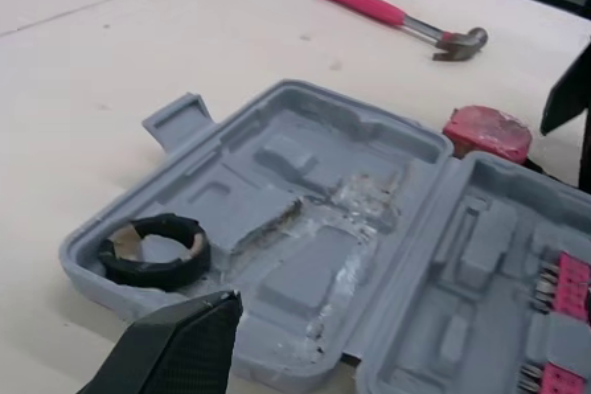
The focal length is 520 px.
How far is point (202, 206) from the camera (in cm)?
24.6
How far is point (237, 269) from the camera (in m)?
0.228
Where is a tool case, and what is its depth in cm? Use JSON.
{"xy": [405, 257], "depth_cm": 24.5}
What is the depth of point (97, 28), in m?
0.376
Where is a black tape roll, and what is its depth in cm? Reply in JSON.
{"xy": [119, 250], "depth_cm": 21.7}
